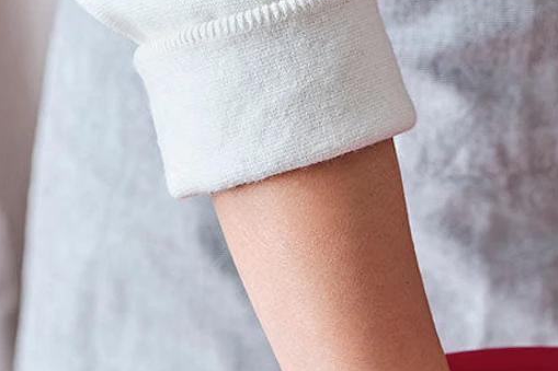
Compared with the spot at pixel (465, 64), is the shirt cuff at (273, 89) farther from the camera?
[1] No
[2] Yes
[1] No
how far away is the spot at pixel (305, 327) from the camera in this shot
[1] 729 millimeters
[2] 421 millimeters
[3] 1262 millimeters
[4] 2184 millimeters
[1] 729 millimeters
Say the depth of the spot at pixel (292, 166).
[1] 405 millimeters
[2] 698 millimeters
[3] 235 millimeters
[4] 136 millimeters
[2] 698 millimeters
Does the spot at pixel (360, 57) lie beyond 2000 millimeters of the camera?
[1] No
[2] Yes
[1] No
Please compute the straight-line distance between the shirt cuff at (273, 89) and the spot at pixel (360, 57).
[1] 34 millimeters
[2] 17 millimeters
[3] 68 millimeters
[1] 34 millimeters
